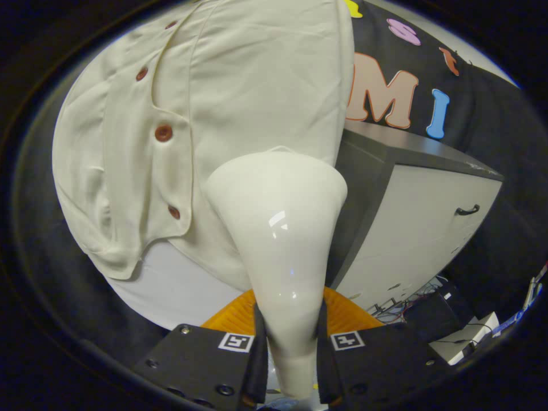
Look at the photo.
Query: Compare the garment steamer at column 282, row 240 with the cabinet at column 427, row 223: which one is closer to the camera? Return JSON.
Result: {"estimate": "garment steamer"}
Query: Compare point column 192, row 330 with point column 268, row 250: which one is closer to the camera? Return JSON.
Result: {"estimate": "point column 192, row 330"}
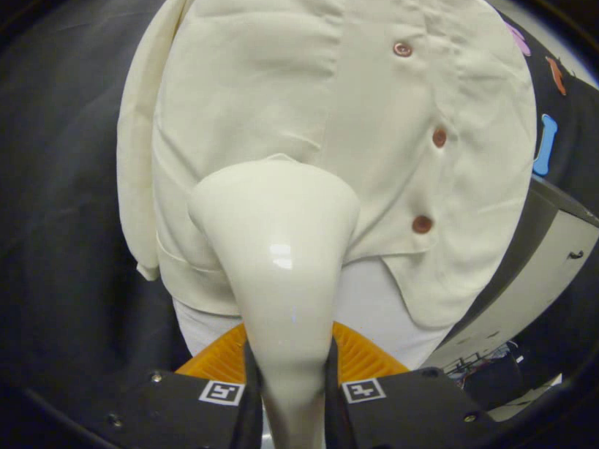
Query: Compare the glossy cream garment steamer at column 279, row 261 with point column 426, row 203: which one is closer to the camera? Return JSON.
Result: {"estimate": "glossy cream garment steamer at column 279, row 261"}
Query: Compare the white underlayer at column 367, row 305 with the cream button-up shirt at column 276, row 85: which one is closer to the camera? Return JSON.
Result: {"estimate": "cream button-up shirt"}
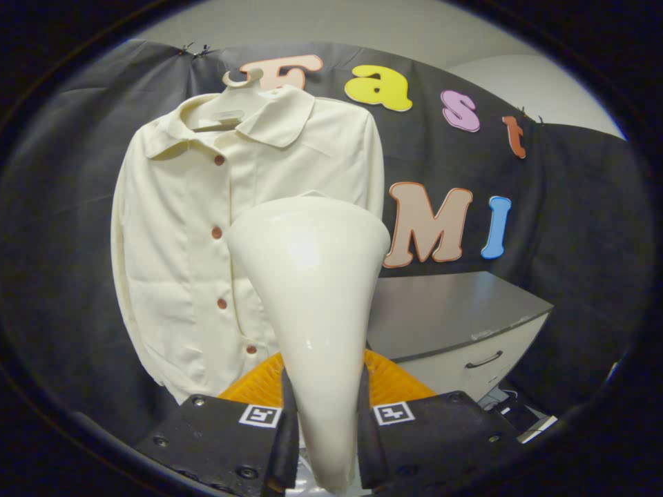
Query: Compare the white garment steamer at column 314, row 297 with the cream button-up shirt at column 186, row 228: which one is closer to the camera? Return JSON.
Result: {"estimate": "white garment steamer"}
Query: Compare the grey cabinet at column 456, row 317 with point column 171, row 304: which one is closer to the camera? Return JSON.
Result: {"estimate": "point column 171, row 304"}
